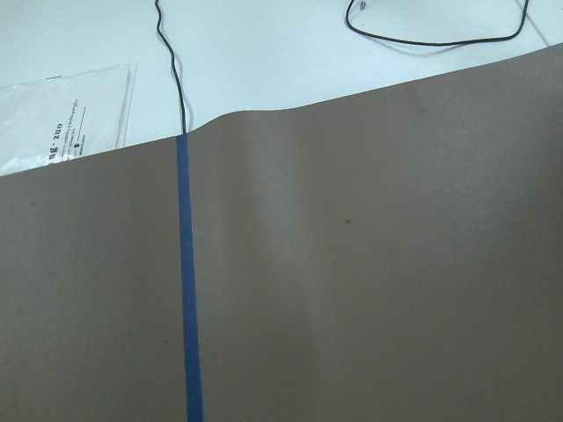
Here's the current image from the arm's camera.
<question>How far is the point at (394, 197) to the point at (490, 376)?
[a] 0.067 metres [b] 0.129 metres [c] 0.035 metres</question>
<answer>b</answer>
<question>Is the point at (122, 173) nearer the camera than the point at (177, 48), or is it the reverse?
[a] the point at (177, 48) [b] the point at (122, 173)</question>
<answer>b</answer>
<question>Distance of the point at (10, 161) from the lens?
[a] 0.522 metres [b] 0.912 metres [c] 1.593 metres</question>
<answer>a</answer>
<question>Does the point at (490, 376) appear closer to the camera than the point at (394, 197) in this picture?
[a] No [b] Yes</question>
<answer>b</answer>
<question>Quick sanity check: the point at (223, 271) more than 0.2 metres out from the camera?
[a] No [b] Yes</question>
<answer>b</answer>
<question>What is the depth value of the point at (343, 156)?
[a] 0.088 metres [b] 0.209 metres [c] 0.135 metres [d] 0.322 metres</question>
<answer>d</answer>
